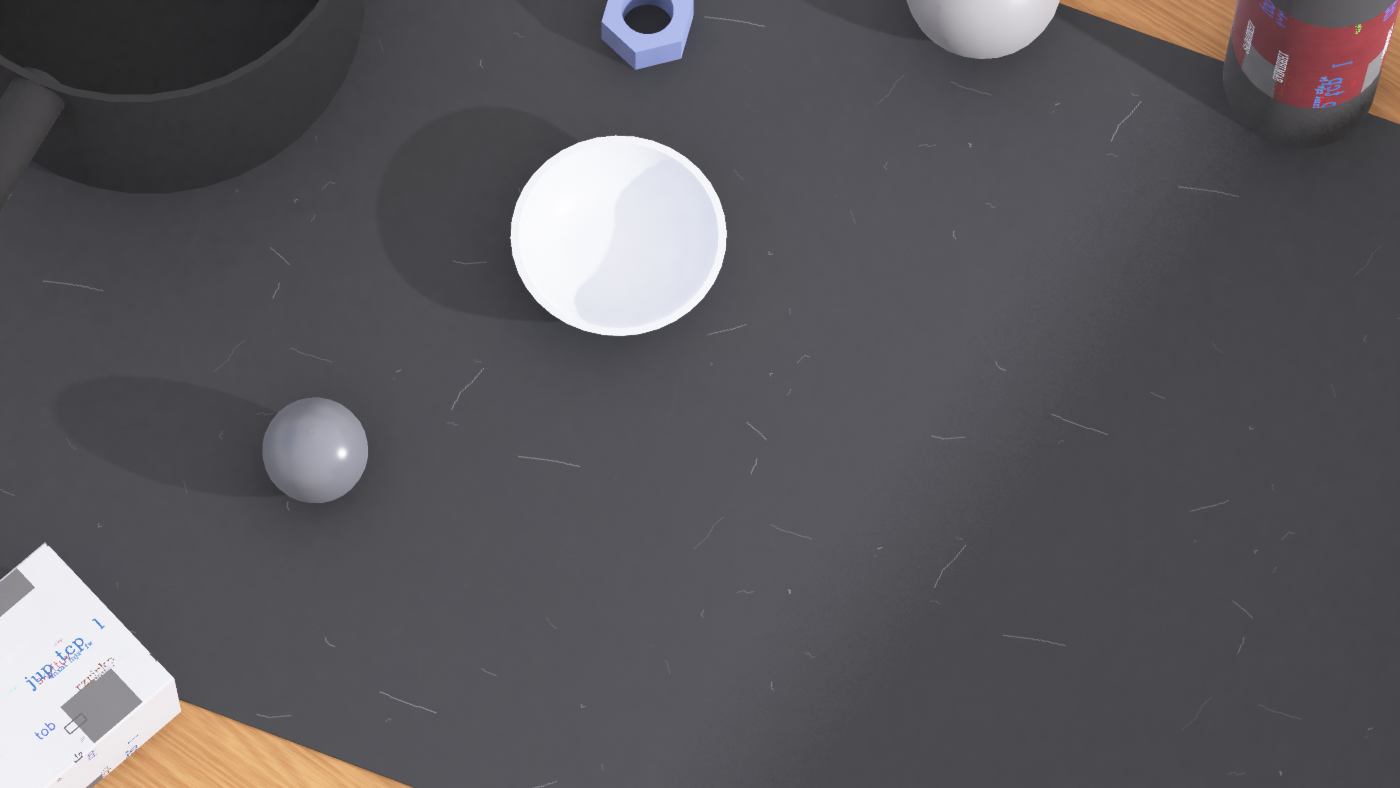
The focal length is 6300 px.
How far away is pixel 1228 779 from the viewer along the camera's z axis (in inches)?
92.72

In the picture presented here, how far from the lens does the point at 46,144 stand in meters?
2.408

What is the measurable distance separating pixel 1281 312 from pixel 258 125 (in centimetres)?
39.9

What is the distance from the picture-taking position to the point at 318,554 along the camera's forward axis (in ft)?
7.816

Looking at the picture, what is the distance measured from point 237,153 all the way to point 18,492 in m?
0.155

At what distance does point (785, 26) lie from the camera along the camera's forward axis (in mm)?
2462

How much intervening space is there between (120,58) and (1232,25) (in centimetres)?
43.1

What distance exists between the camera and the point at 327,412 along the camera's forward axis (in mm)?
2363

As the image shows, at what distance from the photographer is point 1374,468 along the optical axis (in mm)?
2400

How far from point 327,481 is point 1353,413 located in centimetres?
39.3

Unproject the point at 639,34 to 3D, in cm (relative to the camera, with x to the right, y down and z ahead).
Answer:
(-2.3, -13.9, 244.1)

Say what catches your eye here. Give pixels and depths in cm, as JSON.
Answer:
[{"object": "ball", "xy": [315, 450], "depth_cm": 235.6}]

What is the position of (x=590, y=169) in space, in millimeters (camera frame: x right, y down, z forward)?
(-42, -86, 2424)

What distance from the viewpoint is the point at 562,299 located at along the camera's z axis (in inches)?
94.87

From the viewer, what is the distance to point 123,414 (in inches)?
94.54
